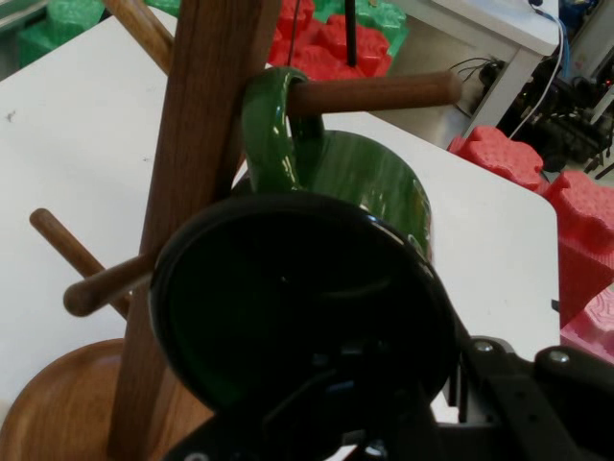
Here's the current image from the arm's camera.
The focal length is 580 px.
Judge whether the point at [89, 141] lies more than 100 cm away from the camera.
no
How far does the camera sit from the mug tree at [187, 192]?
19.3 cm
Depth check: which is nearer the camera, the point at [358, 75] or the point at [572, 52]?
the point at [358, 75]
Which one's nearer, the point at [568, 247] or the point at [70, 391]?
the point at [70, 391]
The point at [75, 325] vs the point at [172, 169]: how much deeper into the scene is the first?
22.3 cm
